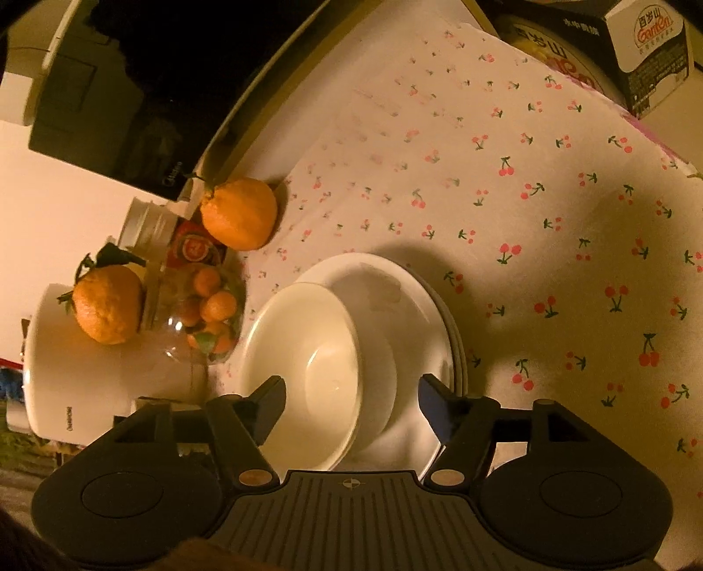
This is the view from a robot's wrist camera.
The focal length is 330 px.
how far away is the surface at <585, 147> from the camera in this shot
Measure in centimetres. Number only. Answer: 15.5
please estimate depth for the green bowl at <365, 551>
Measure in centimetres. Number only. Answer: not in view
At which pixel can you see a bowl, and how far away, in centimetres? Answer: <308, 370>, 23.1 centimeters
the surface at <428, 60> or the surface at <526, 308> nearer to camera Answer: surface at <526, 308>
